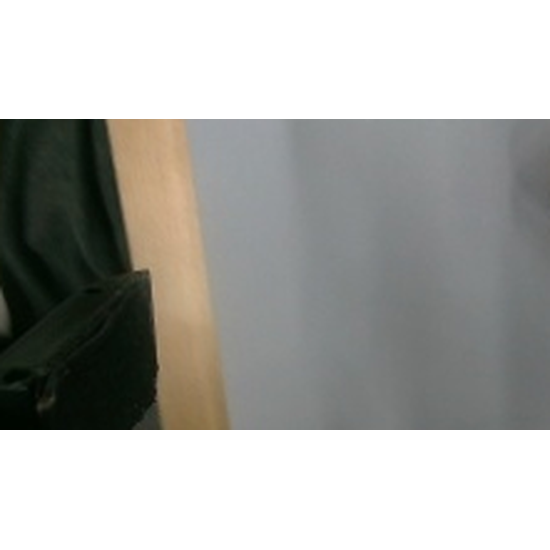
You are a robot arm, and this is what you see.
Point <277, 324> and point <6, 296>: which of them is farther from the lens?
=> Point <6, 296>.
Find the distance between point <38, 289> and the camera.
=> 27.3 cm.
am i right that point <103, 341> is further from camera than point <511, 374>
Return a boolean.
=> False
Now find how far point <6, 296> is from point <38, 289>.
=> 1.8 cm.
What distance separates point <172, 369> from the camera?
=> 20.8 cm.
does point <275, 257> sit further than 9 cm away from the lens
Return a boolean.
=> True
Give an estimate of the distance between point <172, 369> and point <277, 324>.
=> 4.8 cm.
